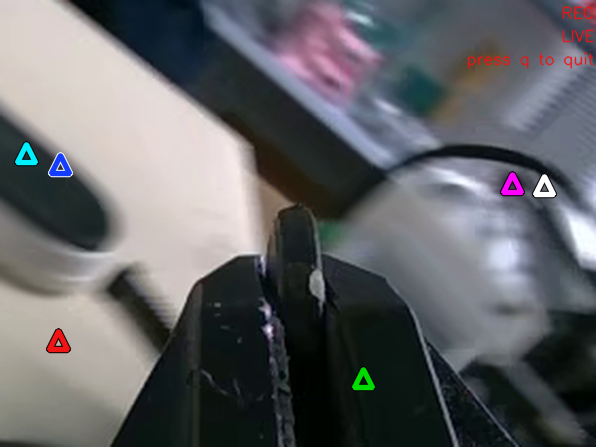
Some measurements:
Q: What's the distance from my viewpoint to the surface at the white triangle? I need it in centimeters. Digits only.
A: 32.0
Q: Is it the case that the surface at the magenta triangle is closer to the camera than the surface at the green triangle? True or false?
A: false
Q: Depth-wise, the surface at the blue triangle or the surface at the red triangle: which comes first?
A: surface at the red triangle
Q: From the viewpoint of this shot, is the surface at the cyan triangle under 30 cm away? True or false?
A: false
